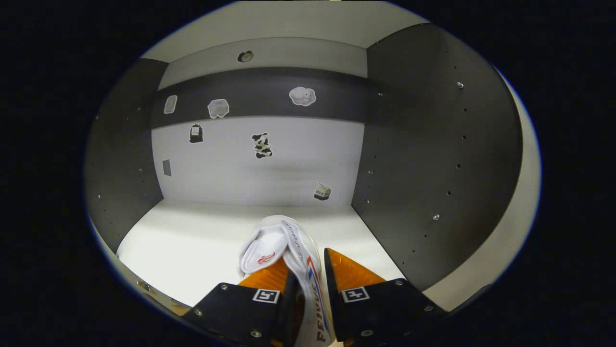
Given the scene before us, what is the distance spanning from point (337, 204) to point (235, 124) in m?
0.291

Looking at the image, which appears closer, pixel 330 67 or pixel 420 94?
pixel 420 94

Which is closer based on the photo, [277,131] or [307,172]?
[277,131]

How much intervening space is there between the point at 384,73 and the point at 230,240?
411 mm

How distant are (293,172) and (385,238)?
21.8 cm

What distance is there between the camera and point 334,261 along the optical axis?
0.362ft

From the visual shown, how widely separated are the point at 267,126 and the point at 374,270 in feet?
1.036

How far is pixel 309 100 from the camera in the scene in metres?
0.247

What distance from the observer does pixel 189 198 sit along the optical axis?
0.289 m

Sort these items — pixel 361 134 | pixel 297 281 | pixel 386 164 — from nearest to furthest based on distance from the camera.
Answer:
pixel 297 281 → pixel 386 164 → pixel 361 134

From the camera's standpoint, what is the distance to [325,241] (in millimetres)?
233

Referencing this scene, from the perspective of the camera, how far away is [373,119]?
244 millimetres

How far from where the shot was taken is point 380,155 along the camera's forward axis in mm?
232

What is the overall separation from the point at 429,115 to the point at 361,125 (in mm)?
168

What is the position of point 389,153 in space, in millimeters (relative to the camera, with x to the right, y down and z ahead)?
(123, -41, 210)

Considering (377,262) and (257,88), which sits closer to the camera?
(377,262)

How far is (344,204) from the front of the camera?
35.2cm

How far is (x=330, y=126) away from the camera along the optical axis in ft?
0.896

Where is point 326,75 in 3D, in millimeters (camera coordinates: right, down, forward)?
(34, -217, 230)

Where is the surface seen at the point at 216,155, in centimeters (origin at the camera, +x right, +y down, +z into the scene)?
(-18.3, -4.8, 26.3)

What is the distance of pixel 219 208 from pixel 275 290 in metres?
0.285

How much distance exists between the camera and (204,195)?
11.54 inches

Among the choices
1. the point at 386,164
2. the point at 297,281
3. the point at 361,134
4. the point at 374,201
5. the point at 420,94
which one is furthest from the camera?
the point at 361,134
